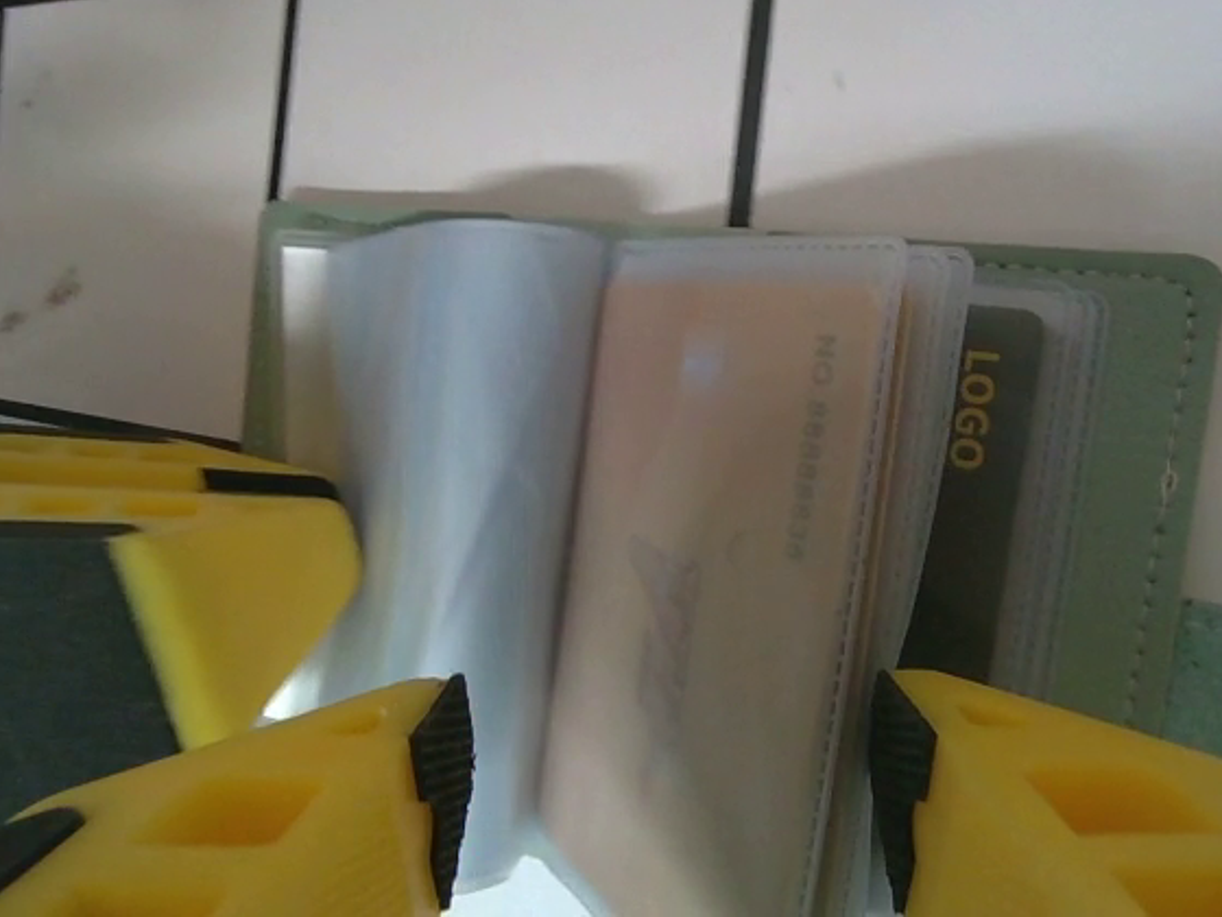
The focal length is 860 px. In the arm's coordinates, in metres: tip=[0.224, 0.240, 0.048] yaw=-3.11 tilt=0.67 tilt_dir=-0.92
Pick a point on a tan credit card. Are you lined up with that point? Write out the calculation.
Tan credit card: at (716, 525)
Spot straight below the gripper: (709, 693)
Gap right in the image: about 0.001 m
Gap up in the image: about 0.020 m
Image right, in the arm's axes = (cos(yaw), sin(yaw)) = (cos(-3.11), sin(-3.11)) = (-1.000, -0.032)
Image up, in the arm's axes = (-sin(yaw), cos(yaw)) = (0.032, -1.000)
Move = gap right * image right + gap up * image up = 0.001 * (-1.000, -0.032) + 0.020 * (0.032, -1.000) = (0.000, -0.020) m
New position = tip + move = (0.224, 0.240) + (0.000, -0.020) = (0.224, 0.220) m
Length of the move = sqrt(0.000^2 + (-0.020)^2) = 0.02000 m
Lined up (within 0.02 m)? 0.02000 >= 0.02, so no
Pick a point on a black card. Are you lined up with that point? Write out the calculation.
Black card: at (974, 505)
Spot straight below the gripper: (709, 693)
Gap right in the image: about 0.029 m
Gap up in the image: about 0.021 m
Image right, in the arm's axes = (cos(yaw), sin(yaw)) = (cos(-3.11), sin(-3.11)) = (-1.000, -0.032)
Image up, in the arm's axes = (-sin(yaw), cos(yaw)) = (0.032, -1.000)
Move = gap right * image right + gap up * image up = 0.029 * (-1.000, -0.032) + 0.021 * (0.032, -1.000) = (-0.028, -0.022) m
New position = tip + move = (0.224, 0.240) + (-0.028, -0.022) = (0.196, 0.218) m
Length of the move = sqrt((-0.028)^2 + (-0.022)^2) = 0.036 m
Lined up (within 0.02 m)? 0.036 >= 0.02, so no
